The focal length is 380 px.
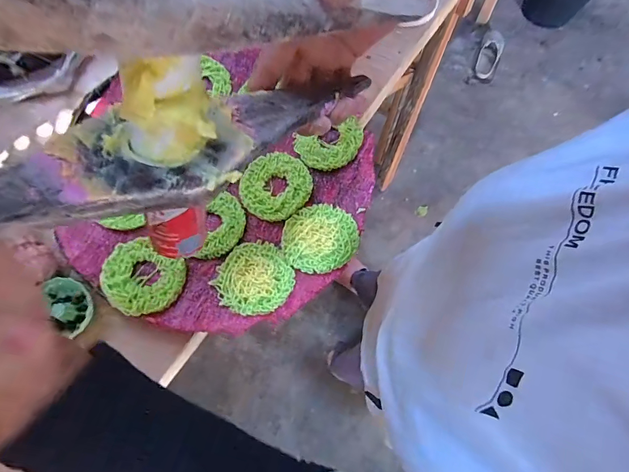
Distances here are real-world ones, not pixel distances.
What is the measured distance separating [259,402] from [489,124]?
131.1 centimetres

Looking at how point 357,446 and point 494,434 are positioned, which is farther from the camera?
point 357,446

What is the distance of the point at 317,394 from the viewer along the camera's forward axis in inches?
47.48

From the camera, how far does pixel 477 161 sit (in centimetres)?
143.1

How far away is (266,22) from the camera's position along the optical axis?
0.145 m

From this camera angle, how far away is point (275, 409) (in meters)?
1.181

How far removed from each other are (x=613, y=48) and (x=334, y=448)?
190.9cm

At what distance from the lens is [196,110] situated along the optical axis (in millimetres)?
163

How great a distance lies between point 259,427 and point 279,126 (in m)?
1.151

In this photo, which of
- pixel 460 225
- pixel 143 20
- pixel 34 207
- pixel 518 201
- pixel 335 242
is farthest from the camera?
pixel 335 242

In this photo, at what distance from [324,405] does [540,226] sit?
1.104 meters

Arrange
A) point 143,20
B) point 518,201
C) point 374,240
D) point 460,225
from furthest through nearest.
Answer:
point 374,240, point 460,225, point 518,201, point 143,20

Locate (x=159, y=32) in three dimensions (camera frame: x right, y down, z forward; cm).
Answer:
(-4.9, -6.5, 12.0)

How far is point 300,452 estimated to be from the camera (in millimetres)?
1127

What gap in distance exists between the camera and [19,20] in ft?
0.338

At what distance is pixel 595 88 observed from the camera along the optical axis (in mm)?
1545

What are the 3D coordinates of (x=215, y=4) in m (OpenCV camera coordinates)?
(-0.034, -0.078, 0.127)

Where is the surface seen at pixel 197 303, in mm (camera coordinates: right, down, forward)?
(-119, 69, 383)

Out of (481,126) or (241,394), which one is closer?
(241,394)

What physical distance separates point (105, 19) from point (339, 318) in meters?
1.223

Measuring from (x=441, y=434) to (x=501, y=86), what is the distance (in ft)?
5.508

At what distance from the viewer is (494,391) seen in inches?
8.84

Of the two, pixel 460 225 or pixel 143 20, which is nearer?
pixel 143 20
